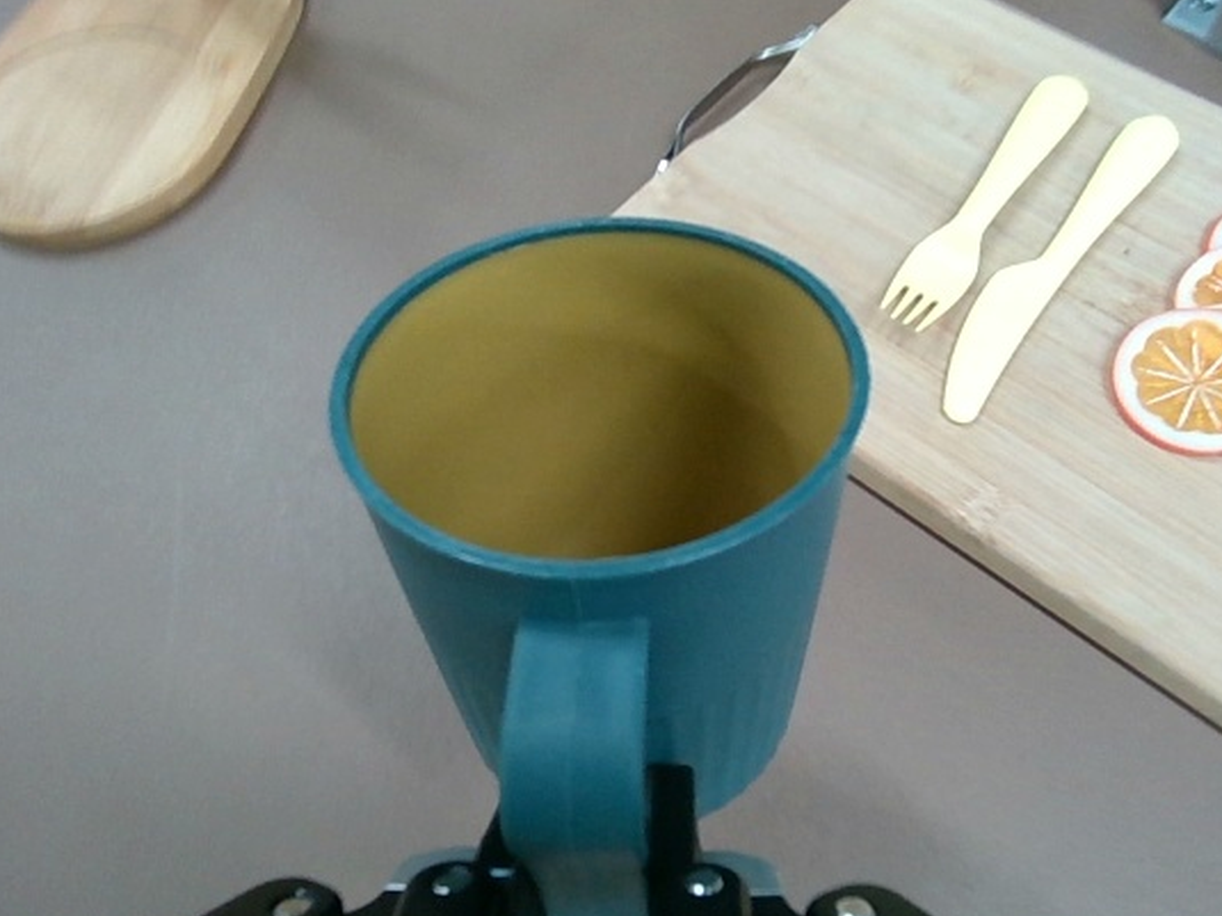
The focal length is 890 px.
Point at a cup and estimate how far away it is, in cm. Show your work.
Location: (595, 416)
Opposite edges: (527, 230), (761, 770)
Size in pixels = sqrt((761 - 527)^2 + (770 - 230)^2) = 589 px
Physical size ≈ 10.9 cm
Depth = focal length * physical size / size in pixels = 890 * 10.9 / 589 = 16.5 cm
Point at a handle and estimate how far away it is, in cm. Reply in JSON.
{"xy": [1056, 101], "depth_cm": 37.0}
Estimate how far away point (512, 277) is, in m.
0.158
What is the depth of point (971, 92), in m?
0.384
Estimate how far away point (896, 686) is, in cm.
29.2
